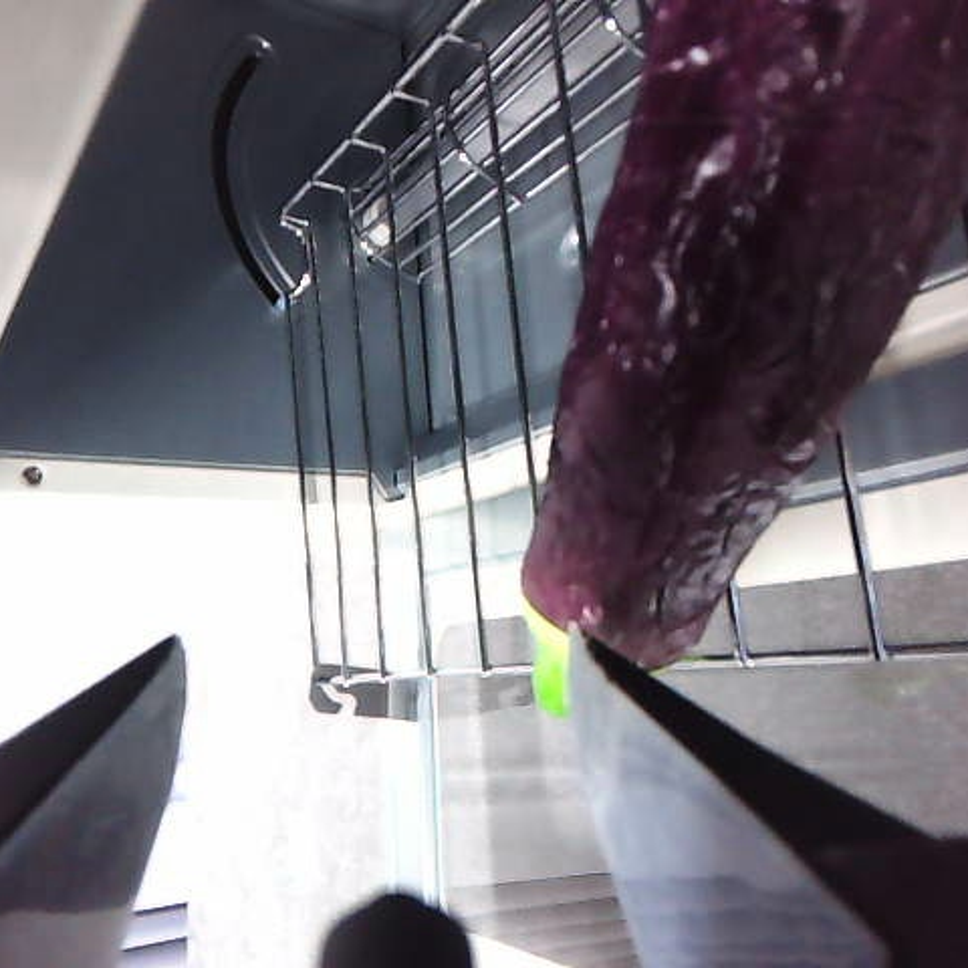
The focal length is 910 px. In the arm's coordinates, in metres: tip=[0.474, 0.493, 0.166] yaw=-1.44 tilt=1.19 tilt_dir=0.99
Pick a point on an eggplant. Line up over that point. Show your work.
Eggplant: at (753, 301)
Where the gripper would land: (938, 692)
Offset right in the image ≈ 0.051 m, after correcting for the viewing angle (in raw pixels, the point is left of the landing spot)
Offset up in the image ≈ 0.041 m
Image right, in the arm's axes = (cos(yaw), sin(yaw)) = (cos(-1.44), sin(-1.44)) = (0.130, -0.991)
Image up, in the arm's axes = (-sin(yaw), cos(yaw)) = (0.991, 0.130)
Move = offset right * image right + offset up * image up = 0.051 * (0.130, -0.991) + 0.041 * (0.991, 0.130) = (0.047, -0.045) m
Target = tip + move = (0.474, 0.493) + (0.047, -0.045) = (0.521, 0.448) m
Length of the move = sqrt(0.047^2 + (-0.045)^2) = 0.065 m
Lined up to begin with (within 0.02 m)? 0.065 >= 0.02, so no
